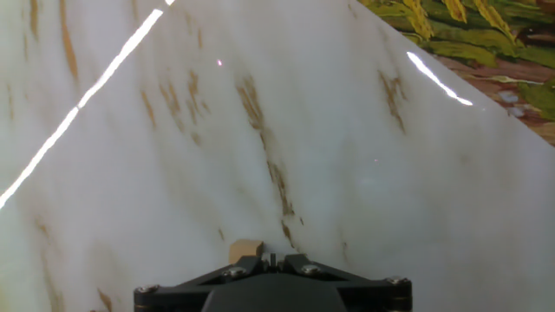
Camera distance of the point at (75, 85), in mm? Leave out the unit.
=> 304
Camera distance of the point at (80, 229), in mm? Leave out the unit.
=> 297
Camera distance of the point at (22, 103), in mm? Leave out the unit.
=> 310
